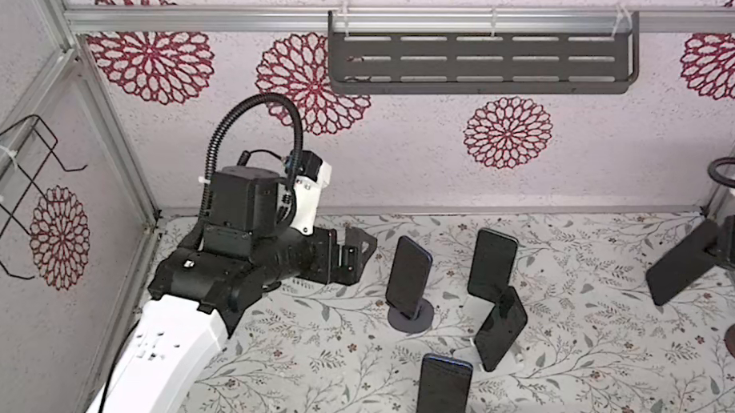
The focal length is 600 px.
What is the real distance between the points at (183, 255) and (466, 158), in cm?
75.7
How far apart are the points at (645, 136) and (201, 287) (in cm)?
94.3
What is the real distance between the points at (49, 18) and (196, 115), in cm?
26.6
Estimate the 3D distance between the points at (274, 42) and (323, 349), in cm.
52.5
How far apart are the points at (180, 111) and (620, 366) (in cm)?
90.7
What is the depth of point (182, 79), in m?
1.04
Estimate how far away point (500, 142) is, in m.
1.17
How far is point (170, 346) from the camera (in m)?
0.49
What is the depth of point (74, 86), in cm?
101.5
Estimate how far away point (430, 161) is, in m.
1.21
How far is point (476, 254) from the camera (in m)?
1.01
